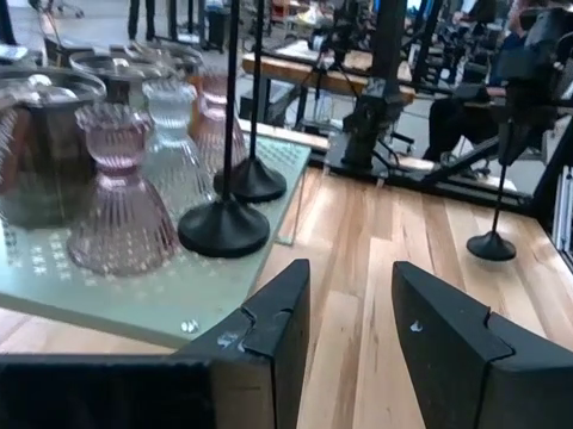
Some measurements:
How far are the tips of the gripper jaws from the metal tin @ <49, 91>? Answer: Roughly 24.7 centimeters.
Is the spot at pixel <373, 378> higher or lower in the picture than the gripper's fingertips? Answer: Lower.
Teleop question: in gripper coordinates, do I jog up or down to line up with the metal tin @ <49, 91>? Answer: Up.
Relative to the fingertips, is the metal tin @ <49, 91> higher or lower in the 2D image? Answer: Higher.
